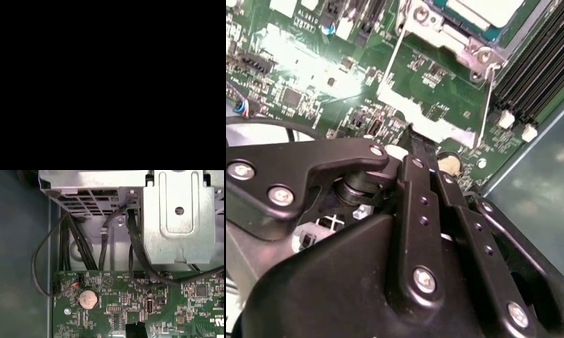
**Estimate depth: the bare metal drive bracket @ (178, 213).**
about 13 cm

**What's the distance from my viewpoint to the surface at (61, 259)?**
about 23 cm

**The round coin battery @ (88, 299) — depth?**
about 20 cm

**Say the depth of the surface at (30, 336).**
about 17 cm

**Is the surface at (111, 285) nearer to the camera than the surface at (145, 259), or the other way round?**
the surface at (145, 259)

